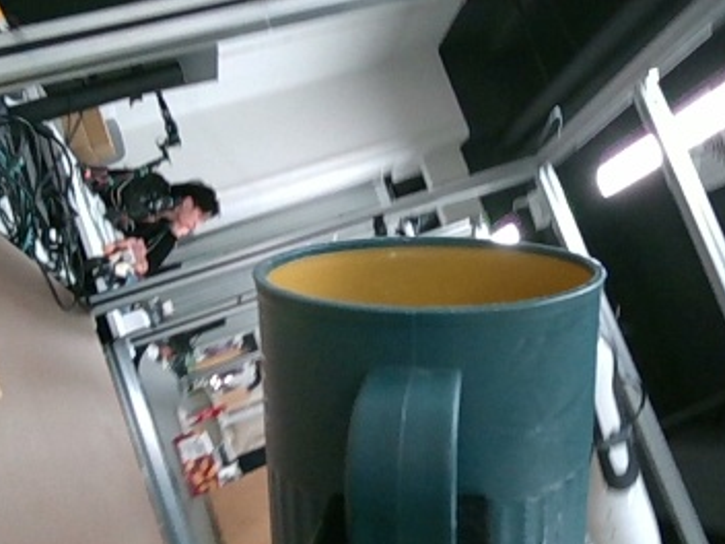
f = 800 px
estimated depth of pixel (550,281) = 20cm
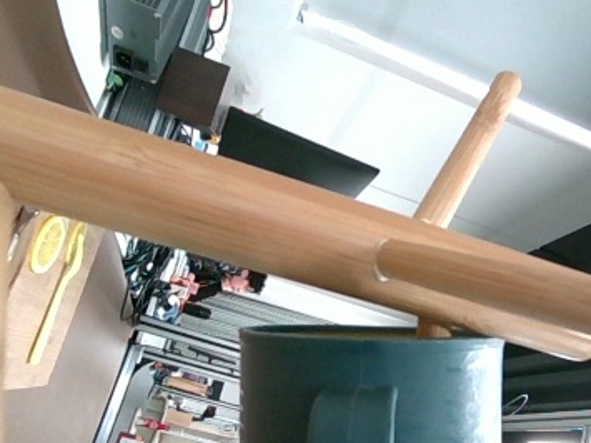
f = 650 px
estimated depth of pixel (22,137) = 14cm
